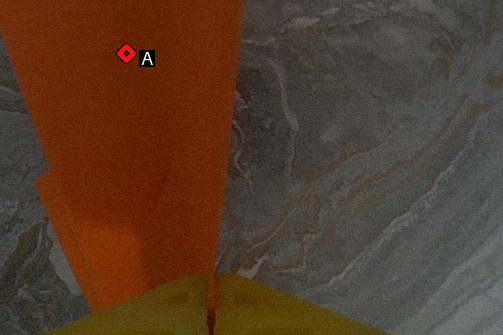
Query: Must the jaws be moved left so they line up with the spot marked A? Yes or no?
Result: Yes.
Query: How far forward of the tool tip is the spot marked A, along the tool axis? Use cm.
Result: Approx. 4.7 centimetres.
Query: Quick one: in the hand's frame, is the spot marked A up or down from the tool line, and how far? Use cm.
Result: Up by 3.7 centimetres.
